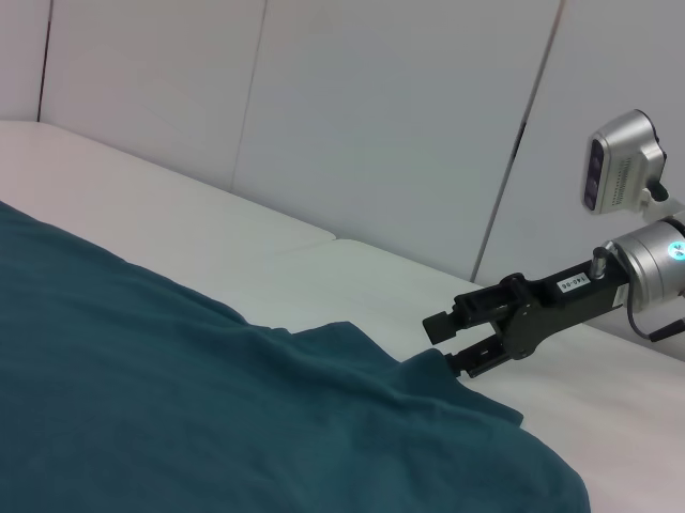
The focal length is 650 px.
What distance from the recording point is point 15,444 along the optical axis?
0.322 metres

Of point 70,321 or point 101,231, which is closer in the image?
point 70,321

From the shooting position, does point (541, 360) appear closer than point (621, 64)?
Yes

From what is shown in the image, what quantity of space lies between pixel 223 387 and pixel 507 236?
501mm

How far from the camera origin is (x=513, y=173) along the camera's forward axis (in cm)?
79.9

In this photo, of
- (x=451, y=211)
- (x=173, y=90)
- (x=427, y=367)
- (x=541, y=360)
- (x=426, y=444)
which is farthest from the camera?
(x=173, y=90)

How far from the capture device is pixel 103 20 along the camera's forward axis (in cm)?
102.6

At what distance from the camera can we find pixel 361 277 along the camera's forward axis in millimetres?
735

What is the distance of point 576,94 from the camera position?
75.3cm

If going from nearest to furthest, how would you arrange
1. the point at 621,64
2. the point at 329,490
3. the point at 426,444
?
the point at 329,490, the point at 426,444, the point at 621,64

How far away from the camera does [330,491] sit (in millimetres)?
348

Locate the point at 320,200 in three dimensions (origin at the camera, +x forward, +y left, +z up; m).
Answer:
(0.921, 0.021, 0.086)

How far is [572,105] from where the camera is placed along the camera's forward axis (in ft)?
2.483

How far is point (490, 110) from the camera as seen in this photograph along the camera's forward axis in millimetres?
796

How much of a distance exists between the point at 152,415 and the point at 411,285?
430 mm

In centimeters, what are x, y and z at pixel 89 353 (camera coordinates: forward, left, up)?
(42.2, 15.8, -6.0)

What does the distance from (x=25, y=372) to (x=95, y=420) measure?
62 mm

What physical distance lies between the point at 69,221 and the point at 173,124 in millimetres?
386

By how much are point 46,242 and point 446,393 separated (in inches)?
14.74

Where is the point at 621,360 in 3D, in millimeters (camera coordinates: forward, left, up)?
(689, -299, -105)

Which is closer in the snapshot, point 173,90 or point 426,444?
point 426,444

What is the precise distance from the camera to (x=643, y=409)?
578 millimetres

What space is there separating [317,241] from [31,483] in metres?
0.569
